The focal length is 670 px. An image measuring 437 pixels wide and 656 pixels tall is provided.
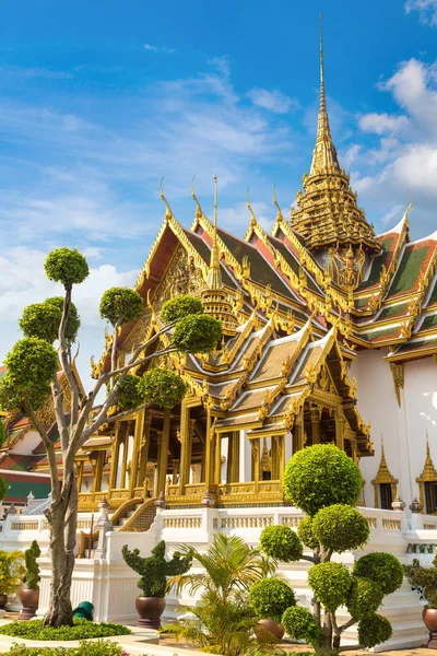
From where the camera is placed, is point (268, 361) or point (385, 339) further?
point (385, 339)

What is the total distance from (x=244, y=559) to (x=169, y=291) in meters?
12.3

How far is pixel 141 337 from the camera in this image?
63.9 feet

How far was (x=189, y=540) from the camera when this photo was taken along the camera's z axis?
9.24 metres

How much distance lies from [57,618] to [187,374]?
186 inches

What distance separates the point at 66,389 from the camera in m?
23.6

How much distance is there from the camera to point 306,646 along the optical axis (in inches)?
284

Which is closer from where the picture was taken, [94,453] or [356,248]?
[94,453]

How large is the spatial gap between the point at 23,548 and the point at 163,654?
6.23m

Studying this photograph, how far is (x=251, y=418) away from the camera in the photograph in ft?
33.0

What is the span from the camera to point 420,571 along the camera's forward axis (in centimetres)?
824

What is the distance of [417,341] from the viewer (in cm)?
1711

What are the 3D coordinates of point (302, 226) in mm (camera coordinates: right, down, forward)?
(3056, -3695, 24453)

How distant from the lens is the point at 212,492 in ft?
32.7

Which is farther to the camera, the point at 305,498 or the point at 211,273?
the point at 211,273

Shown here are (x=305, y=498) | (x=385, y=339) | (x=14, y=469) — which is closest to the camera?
(x=305, y=498)

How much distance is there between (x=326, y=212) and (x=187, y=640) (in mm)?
19220

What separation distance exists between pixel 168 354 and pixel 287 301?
24.9 feet

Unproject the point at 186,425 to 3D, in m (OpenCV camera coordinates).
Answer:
(-0.53, 1.61, 11.00)

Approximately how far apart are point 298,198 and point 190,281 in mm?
9668

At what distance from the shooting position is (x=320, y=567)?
221 inches

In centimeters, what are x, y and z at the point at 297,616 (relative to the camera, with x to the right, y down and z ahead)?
(67, 245, 570)

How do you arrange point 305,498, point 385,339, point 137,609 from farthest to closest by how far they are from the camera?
1. point 385,339
2. point 137,609
3. point 305,498
